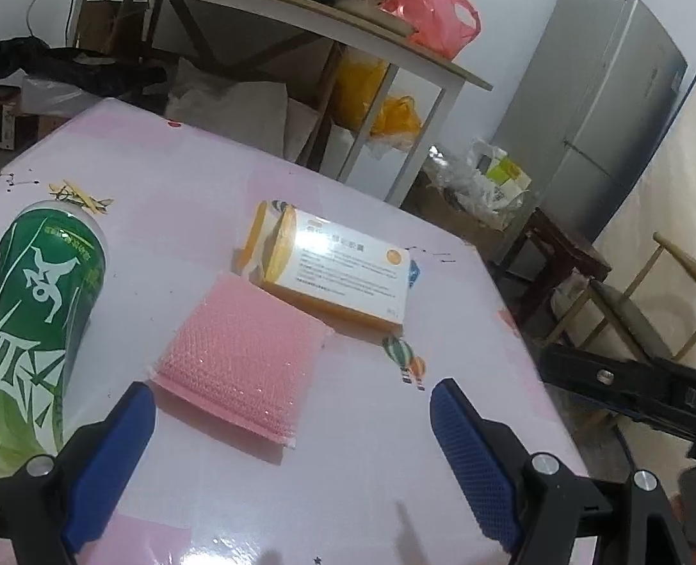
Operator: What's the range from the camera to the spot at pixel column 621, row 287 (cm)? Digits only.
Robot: 150.5
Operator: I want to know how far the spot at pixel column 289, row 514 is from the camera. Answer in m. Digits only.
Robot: 0.174
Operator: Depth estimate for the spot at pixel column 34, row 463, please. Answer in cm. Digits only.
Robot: 5.8
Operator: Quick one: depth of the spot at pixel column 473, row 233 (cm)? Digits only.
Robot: 152.1
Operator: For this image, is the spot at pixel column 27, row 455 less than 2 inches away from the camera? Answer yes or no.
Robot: no
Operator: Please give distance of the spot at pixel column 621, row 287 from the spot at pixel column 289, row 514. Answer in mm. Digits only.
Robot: 1867
